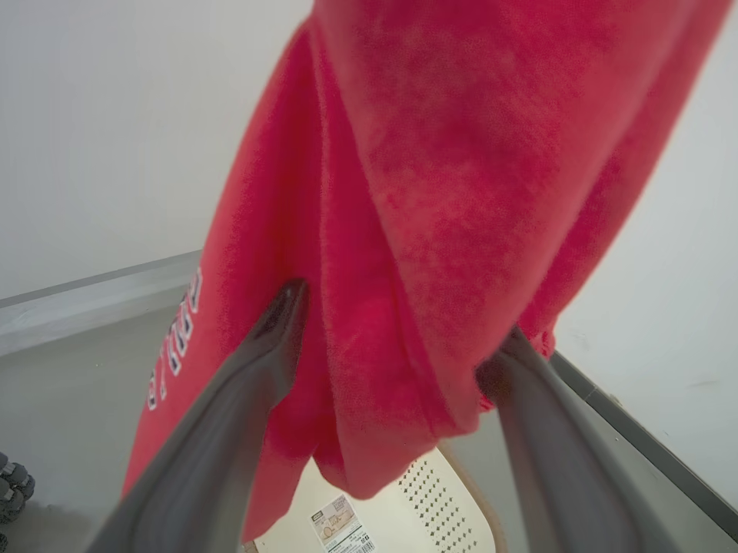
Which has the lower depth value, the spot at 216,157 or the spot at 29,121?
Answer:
spot at 29,121
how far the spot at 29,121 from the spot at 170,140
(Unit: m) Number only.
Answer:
0.186
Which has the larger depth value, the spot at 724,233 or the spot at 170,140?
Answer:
spot at 170,140
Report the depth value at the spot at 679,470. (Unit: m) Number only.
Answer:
0.625
